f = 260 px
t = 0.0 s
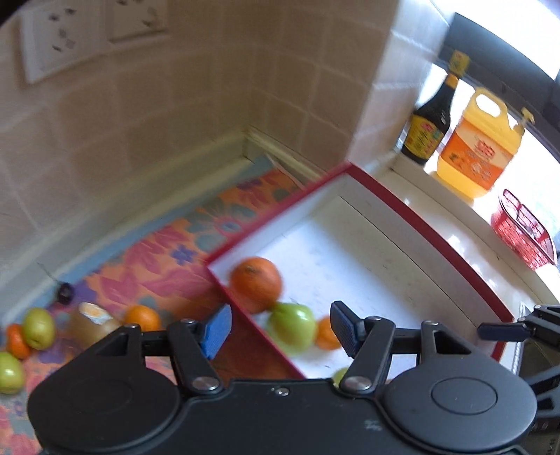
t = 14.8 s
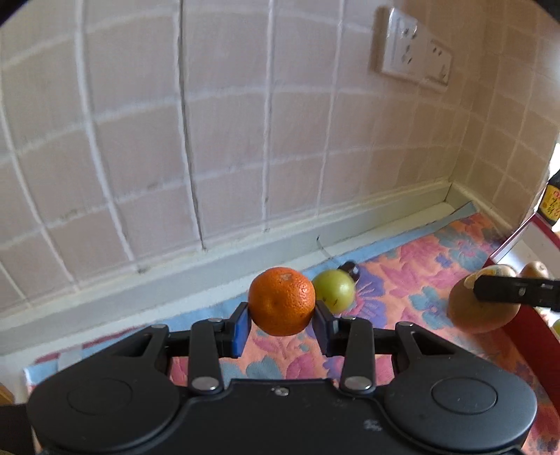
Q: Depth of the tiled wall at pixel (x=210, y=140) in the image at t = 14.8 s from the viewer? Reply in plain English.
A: Seen from the camera, the tiled wall at pixel (x=210, y=140) in the image at t = 14.8 s lies at a depth of 207 millimetres.
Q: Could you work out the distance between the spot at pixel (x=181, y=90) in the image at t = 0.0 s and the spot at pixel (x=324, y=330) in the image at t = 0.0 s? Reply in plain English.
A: Measured point to point, the spot at pixel (x=181, y=90) in the image at t = 0.0 s and the spot at pixel (x=324, y=330) in the image at t = 0.0 s are 341 millimetres apart.
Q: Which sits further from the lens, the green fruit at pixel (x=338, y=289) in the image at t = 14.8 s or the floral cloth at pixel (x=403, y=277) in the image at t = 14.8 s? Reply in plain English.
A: Between the floral cloth at pixel (x=403, y=277) in the image at t = 14.8 s and the green fruit at pixel (x=338, y=289) in the image at t = 14.8 s, the more distant from the lens is the floral cloth.
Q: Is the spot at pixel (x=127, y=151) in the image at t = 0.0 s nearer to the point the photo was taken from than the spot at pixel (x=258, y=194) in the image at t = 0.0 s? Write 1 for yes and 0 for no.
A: 1
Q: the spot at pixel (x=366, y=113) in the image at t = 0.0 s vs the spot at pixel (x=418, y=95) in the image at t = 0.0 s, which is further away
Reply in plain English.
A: Of the spot at pixel (x=366, y=113) in the image at t = 0.0 s and the spot at pixel (x=418, y=95) in the image at t = 0.0 s, the one with the larger depth is the spot at pixel (x=418, y=95) in the image at t = 0.0 s.
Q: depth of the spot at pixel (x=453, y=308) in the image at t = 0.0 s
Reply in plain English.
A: The spot at pixel (x=453, y=308) in the image at t = 0.0 s is at a depth of 296 millimetres.
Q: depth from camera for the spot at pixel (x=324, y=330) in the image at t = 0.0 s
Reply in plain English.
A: From where the picture was taken, the spot at pixel (x=324, y=330) in the image at t = 0.0 s is about 248 millimetres away.
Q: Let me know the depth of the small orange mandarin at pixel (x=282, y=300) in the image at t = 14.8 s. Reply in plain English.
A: Along the camera's viewing axis, the small orange mandarin at pixel (x=282, y=300) in the image at t = 14.8 s is 135 millimetres out.
